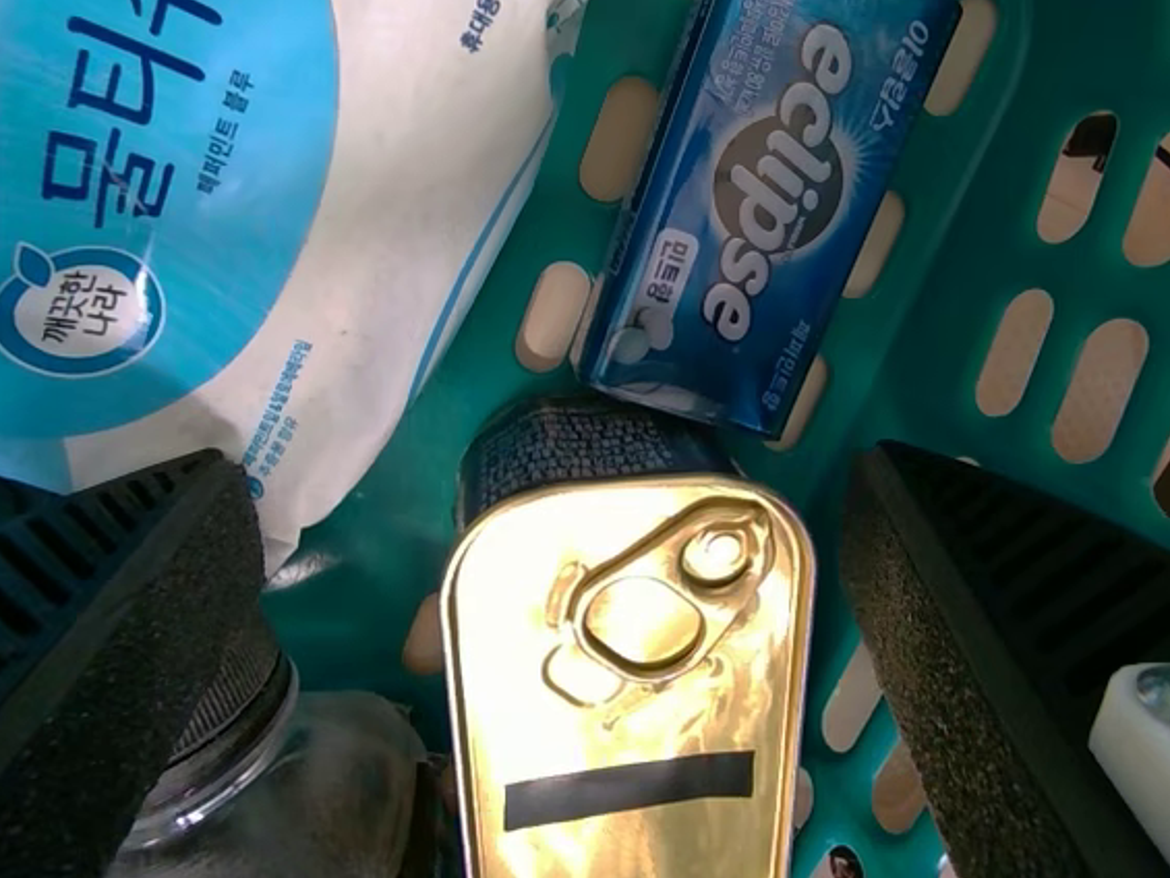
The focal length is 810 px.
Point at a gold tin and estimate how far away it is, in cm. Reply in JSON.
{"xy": [628, 736], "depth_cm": 13.1}
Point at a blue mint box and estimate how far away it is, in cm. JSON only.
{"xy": [773, 177], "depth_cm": 12.9}
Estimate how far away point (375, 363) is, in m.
0.114
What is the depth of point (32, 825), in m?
0.068
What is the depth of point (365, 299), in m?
0.109
